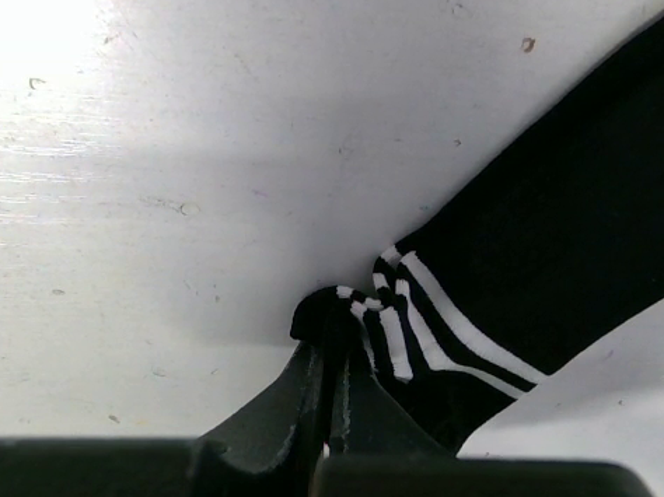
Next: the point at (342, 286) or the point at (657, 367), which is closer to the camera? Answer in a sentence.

Out of the point at (342, 286) and the point at (657, 367), closest to the camera is the point at (342, 286).

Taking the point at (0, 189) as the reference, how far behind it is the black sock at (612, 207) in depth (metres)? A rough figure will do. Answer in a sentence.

The additional distance from the camera to the black sock at (612, 207), beyond the point at (0, 189), is 0.03 m.

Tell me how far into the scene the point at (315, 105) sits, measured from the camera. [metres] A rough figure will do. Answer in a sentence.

The point at (315, 105) is at a depth of 0.11 m.

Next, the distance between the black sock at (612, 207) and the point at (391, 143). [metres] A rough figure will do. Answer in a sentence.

The distance separating the black sock at (612, 207) and the point at (391, 143) is roughly 0.06 m.

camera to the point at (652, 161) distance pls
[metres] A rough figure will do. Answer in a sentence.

Measured from the camera, the point at (652, 161) is 0.13 m away.

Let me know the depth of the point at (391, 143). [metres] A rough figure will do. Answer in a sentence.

Looking through the camera, the point at (391, 143) is about 0.11 m away.

